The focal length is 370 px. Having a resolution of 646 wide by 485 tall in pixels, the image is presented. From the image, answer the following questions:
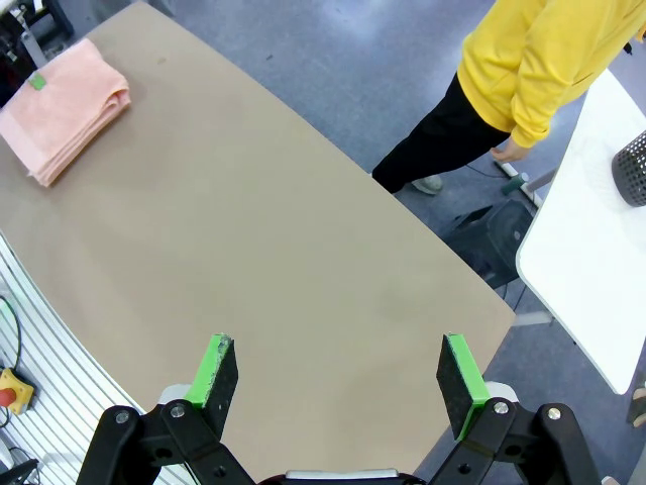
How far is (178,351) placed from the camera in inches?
22.10

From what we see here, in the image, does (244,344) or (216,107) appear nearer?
(244,344)

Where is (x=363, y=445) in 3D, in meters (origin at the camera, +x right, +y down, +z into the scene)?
(0.070, 0.345, 0.584)

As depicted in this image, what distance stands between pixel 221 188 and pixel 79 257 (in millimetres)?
296

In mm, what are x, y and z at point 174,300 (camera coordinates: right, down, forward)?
(-253, 85, 579)

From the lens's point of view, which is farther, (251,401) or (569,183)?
(569,183)

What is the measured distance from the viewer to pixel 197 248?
607 mm

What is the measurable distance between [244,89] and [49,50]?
1.837 meters

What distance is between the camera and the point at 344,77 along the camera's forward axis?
181.1 centimetres

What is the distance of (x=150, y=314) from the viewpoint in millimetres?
565

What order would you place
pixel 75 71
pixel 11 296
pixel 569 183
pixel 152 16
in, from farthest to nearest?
pixel 569 183 > pixel 152 16 > pixel 11 296 > pixel 75 71

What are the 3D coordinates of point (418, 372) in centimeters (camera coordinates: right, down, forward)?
(17.3, 22.4, 63.3)

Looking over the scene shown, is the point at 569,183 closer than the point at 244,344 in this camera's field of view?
No

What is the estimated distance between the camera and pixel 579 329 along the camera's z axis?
2.444ft

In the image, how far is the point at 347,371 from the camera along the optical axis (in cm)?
60.9

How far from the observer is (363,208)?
68.4 centimetres

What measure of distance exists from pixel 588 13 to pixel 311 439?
922mm

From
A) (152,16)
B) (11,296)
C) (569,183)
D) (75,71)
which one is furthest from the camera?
(569,183)

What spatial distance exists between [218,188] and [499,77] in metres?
0.686

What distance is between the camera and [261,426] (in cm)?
56.0

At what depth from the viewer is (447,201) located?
176.9cm

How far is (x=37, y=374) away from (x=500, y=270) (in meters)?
1.507

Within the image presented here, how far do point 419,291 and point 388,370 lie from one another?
0.518ft
